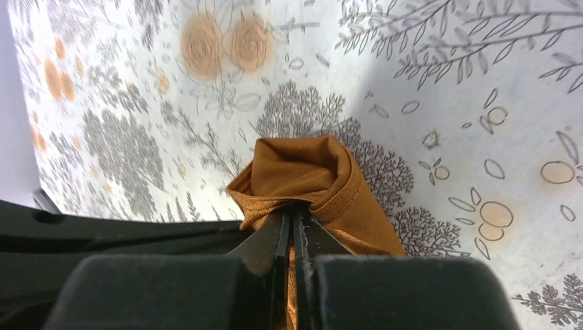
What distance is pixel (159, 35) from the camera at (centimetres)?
20.6 cm.

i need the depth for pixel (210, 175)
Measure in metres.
0.212 m.

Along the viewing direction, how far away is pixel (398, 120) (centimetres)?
12.5 cm.

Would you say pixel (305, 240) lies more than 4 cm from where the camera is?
Yep.

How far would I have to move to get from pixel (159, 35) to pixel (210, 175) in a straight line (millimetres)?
104 mm.

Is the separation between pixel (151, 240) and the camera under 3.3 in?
Nope.

